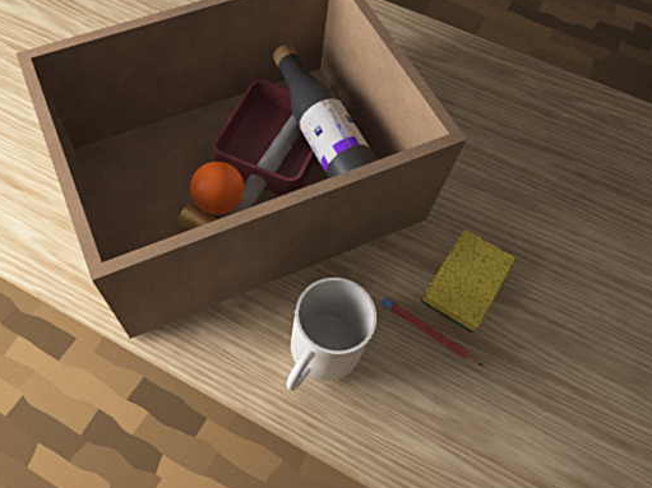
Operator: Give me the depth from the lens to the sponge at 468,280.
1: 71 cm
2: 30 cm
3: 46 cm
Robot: 1
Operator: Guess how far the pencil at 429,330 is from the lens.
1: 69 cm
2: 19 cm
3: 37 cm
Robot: 1
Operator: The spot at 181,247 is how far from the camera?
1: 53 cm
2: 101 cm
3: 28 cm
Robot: 1
